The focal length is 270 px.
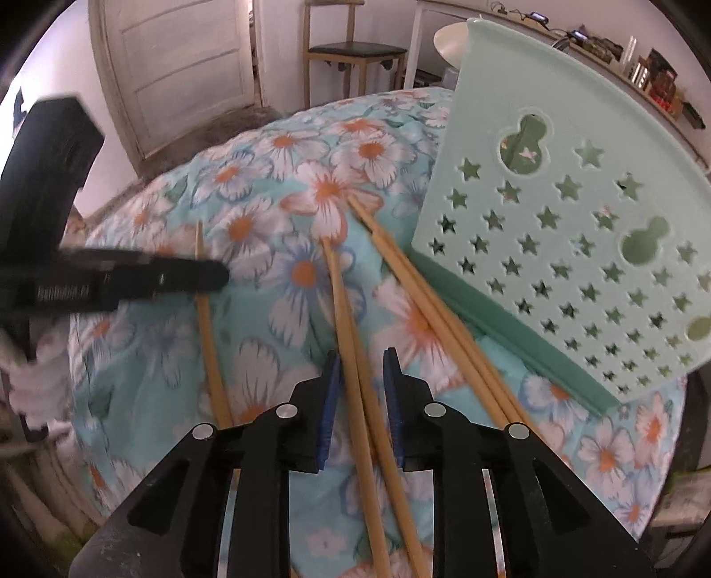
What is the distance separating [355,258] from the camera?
16.8 cm

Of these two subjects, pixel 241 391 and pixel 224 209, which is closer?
pixel 241 391

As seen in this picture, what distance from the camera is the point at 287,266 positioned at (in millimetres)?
160

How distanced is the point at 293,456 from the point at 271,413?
1.7cm

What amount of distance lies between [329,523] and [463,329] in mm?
126

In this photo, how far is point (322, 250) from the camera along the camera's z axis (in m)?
0.168

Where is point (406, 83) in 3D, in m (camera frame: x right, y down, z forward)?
(0.176, -0.865, 0.879)

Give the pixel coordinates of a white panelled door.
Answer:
[178,67]

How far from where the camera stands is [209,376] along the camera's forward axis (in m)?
0.124

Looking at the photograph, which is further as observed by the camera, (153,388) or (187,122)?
(187,122)

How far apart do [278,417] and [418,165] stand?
0.713ft

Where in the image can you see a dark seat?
(356,49)

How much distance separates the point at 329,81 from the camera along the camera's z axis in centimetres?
115.6

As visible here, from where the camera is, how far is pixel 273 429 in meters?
0.071

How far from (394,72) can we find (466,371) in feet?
4.876

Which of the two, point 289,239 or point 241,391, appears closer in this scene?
point 241,391

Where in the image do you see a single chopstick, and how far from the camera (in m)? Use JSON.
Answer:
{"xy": [208, 334], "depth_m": 0.136}

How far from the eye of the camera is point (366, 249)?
171 mm

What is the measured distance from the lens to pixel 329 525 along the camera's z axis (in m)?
0.093

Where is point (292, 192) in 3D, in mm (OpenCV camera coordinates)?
(-54, -75, 192)
